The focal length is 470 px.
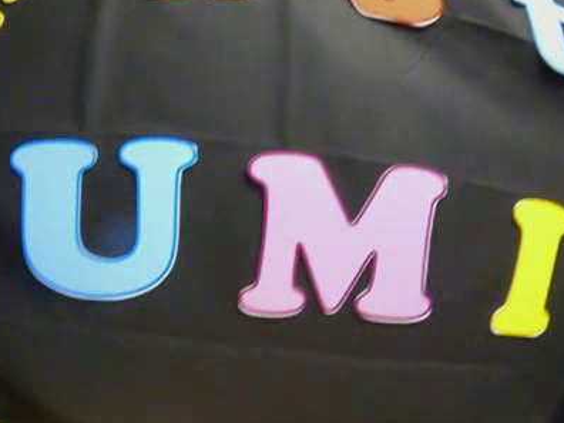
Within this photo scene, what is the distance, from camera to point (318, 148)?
81.8 centimetres

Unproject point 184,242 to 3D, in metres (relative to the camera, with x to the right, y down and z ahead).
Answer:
(-0.168, 0.061, 0.796)

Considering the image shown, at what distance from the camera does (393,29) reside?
0.835 metres

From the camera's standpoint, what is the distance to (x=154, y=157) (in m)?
0.786

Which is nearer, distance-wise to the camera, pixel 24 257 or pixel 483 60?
pixel 24 257

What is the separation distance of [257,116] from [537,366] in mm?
823

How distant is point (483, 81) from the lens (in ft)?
2.796

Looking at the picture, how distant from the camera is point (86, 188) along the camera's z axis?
77.8cm

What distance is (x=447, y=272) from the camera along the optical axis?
2.766 ft

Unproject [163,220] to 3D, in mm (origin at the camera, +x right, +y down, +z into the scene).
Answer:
(-203, 15, 789)

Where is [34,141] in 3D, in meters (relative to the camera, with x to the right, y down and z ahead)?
(-0.438, -0.165, 0.768)

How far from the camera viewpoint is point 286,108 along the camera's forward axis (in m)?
0.813

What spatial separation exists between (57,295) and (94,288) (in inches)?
3.04

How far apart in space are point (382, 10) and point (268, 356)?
79.2 centimetres

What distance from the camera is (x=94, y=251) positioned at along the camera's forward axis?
0.780 m

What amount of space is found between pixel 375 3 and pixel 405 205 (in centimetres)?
45.5

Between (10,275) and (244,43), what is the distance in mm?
663

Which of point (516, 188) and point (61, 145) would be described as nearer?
point (61, 145)

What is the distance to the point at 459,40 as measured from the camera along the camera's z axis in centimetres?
84.8

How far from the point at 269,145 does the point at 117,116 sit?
0.273 metres
